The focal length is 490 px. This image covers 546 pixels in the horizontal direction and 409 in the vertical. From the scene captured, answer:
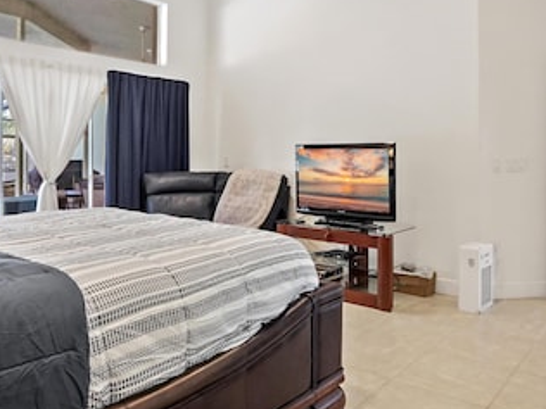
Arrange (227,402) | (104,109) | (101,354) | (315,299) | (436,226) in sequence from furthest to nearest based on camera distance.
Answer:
(104,109) → (436,226) → (315,299) → (227,402) → (101,354)

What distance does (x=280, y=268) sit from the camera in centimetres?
214

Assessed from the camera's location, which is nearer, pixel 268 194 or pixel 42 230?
pixel 42 230

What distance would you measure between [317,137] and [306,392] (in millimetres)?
3327

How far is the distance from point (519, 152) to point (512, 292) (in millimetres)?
1189

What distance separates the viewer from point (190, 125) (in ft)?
19.8

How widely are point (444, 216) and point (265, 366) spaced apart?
112 inches

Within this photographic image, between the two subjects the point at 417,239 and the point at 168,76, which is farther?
the point at 168,76

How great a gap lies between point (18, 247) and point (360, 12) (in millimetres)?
3862

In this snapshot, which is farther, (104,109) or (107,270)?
(104,109)

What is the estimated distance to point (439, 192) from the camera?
14.3ft

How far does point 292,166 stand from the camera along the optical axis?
550cm

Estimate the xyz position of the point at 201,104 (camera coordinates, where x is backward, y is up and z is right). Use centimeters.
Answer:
(-614, 128, -90)

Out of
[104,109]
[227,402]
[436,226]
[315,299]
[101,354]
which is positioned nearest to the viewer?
[101,354]

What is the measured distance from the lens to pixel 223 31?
5.96 meters

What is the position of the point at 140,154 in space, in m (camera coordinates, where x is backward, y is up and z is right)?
(-5.41, 0.57, -1.44)

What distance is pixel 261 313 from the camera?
6.62 ft

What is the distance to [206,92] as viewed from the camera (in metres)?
6.20

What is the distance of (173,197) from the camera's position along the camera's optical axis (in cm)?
541

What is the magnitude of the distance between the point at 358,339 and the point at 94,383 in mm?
2219

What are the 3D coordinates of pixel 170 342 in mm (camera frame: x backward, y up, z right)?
(-1681, -442, -333)

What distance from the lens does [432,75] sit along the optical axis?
4310 mm

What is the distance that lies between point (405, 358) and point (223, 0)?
15.4 feet
